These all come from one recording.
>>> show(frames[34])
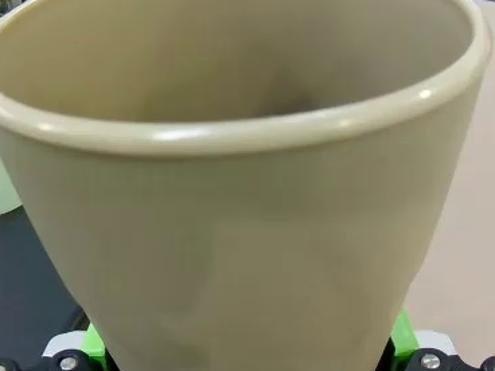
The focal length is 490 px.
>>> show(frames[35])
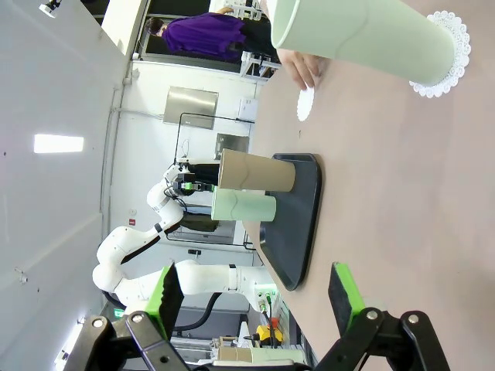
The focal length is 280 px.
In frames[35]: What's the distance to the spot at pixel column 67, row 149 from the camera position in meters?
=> 2.572 metres
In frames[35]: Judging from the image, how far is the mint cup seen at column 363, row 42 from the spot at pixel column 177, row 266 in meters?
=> 0.978 metres
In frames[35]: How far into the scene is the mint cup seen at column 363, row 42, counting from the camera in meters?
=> 0.178 metres
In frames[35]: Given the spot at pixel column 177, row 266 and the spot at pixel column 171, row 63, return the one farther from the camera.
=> the spot at pixel column 171, row 63
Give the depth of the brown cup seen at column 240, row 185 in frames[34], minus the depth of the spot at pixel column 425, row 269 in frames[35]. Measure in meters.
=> -0.157 metres
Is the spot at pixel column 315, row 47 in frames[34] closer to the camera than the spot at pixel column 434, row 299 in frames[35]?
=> yes
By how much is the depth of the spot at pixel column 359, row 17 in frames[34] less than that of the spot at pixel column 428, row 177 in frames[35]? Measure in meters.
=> 0.127 metres
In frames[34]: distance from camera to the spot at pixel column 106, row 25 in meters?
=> 0.100 metres
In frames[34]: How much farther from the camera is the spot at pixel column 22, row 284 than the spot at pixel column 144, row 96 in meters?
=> 0.160 metres
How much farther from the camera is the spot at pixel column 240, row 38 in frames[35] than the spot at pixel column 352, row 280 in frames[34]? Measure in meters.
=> 1.971 metres
